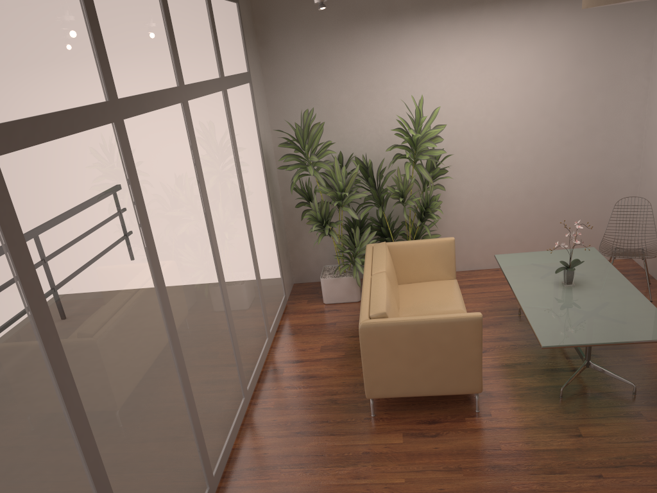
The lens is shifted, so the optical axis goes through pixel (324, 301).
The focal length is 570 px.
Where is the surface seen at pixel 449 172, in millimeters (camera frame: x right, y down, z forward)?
(1395, -1440, 6314)

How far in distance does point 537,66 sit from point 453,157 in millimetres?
1197

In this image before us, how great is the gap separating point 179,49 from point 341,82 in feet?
8.85

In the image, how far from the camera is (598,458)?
3632mm

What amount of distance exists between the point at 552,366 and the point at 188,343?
9.75 feet

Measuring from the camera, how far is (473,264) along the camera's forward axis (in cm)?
673

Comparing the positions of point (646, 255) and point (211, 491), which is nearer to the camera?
point (211, 491)

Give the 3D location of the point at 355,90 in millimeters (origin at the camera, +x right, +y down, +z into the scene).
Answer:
(337, -2252, 6055)

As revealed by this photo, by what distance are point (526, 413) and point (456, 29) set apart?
12.8 ft

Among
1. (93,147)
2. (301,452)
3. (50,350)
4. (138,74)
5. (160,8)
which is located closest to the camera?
(50,350)

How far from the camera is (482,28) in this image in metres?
5.70

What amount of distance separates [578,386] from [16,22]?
4200mm

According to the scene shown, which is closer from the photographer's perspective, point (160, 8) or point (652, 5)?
point (160, 8)

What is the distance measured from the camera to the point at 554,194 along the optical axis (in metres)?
6.30

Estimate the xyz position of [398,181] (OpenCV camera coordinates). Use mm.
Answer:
(738, -1184, 5610)

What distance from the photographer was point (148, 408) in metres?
2.88

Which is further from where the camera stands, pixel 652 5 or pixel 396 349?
pixel 652 5

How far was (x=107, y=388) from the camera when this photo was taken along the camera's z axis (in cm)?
250

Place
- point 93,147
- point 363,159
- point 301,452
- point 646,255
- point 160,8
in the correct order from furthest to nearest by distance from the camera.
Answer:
point 363,159 > point 646,255 > point 301,452 > point 160,8 > point 93,147

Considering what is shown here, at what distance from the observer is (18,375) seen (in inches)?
76.3

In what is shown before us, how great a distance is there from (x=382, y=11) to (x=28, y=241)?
4860 mm

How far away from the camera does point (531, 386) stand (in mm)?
4450

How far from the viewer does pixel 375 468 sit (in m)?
3.80
